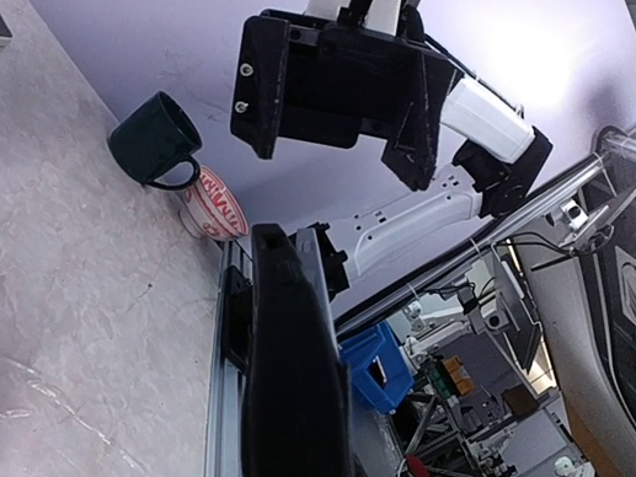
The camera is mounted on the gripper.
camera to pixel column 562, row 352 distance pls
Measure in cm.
488.8 cm
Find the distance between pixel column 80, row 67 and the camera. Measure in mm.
563 mm
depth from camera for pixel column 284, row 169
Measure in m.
0.692 m
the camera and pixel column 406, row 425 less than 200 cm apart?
no
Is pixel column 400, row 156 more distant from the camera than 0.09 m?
yes
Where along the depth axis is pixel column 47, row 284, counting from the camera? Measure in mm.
256 mm
